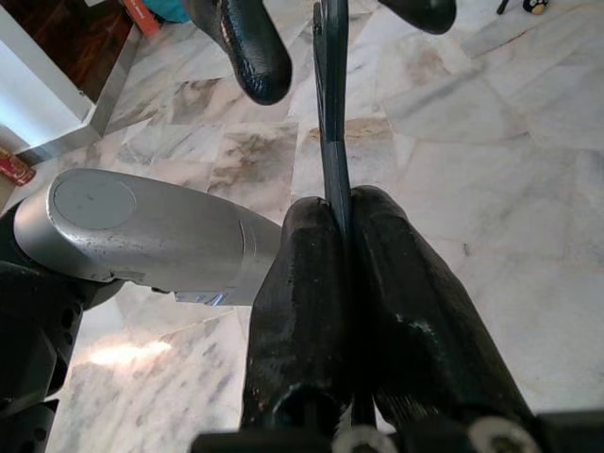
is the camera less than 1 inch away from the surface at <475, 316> No
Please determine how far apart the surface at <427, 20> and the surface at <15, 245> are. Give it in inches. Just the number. 10.3
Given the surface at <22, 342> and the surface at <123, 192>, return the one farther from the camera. surface at <123, 192>
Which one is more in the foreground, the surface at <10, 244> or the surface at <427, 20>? surface at <427, 20>
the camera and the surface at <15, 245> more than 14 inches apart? No
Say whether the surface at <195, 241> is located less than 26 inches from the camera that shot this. Yes
